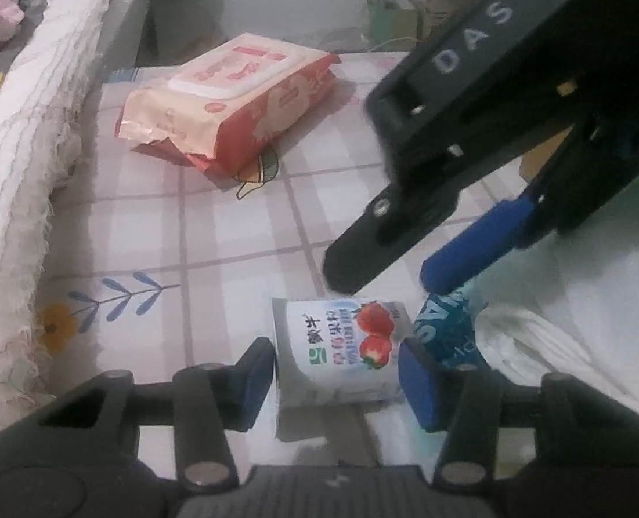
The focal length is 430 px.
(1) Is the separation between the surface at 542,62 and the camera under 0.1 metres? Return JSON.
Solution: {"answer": true}
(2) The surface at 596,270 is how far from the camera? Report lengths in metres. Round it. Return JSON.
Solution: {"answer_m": 0.14}
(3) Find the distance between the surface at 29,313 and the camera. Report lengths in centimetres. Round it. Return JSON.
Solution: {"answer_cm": 18}
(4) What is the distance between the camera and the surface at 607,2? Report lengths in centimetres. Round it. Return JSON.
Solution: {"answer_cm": 6}
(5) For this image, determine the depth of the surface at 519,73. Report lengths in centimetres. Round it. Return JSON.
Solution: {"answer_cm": 8}
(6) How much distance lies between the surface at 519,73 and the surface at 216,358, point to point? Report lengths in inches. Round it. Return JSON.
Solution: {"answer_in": 8}
